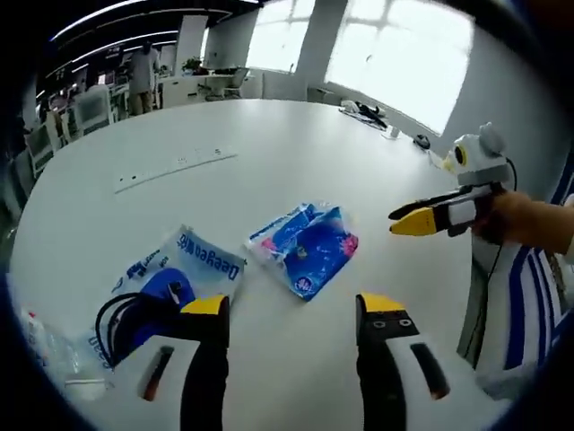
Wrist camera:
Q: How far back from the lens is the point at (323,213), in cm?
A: Its depth is about 27.8 centimetres.
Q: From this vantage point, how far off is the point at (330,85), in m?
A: Approximately 2.263 metres.
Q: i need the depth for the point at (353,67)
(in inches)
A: It's about 75.1 inches away.
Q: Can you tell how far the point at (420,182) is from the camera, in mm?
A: 554 millimetres, roughly.
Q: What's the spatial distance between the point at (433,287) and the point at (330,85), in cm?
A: Looks like 285.6 centimetres.
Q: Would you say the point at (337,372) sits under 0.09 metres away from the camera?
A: No
